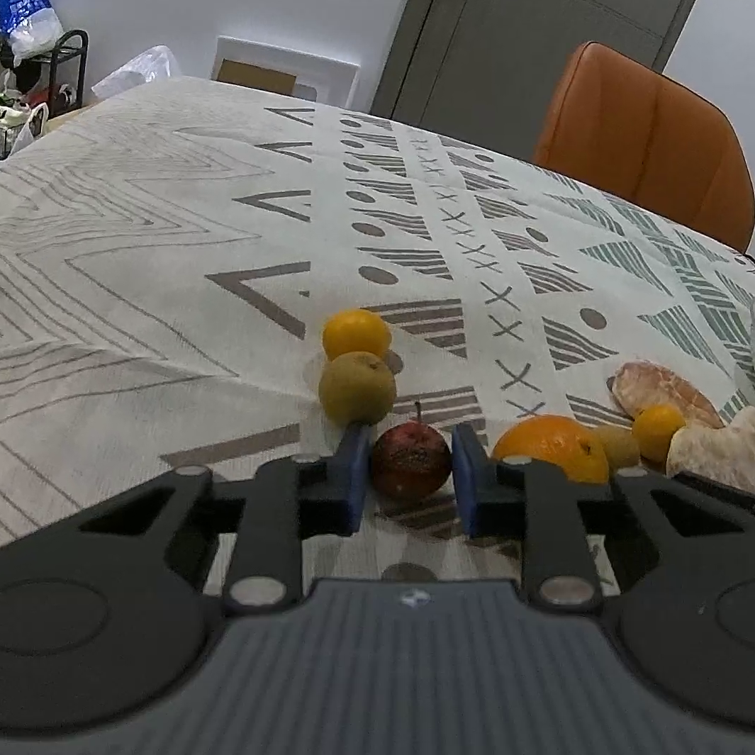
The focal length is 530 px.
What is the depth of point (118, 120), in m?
0.308
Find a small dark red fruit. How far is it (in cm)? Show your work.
Pixel: (410, 461)
Endpoints: (397, 425), (422, 499)
Size in pixels = √((422 - 397)² + (499 - 425)²) = 78 px
Real size ≈ 2.1 cm
Depth = focal length · real size / size in pixels = 530 · 2.1 / 78 = 14.3 cm
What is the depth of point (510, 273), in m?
0.282
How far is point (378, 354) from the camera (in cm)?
19.7
